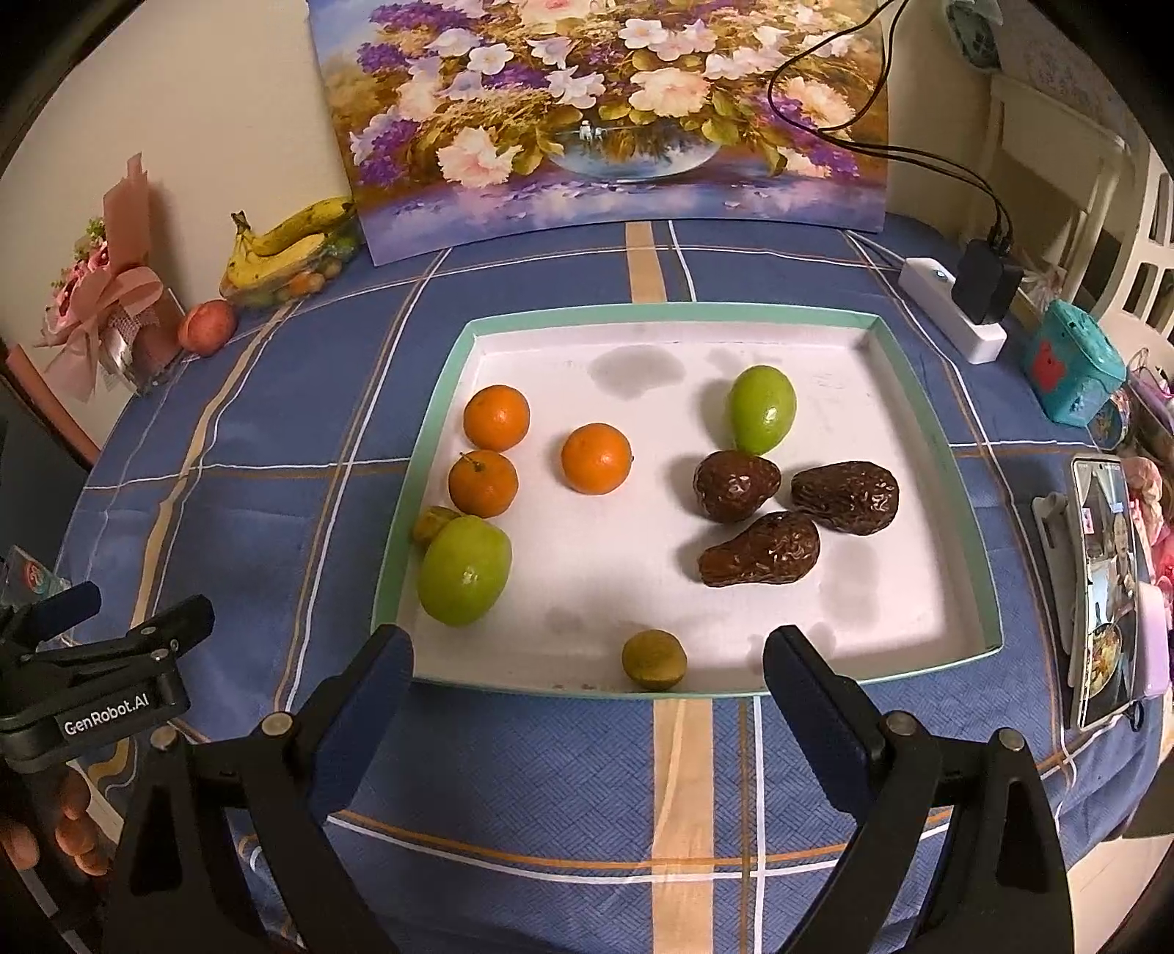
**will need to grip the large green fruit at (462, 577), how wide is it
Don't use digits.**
Four centimetres.

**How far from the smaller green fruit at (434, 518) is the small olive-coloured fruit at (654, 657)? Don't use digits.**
Twelve centimetres.

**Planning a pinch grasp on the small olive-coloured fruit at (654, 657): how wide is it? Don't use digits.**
Three centimetres.

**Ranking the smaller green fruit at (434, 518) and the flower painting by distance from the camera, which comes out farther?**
The flower painting.

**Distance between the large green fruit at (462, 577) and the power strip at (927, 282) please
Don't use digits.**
Forty-two centimetres.

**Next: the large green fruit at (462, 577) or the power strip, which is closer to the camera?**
The large green fruit.

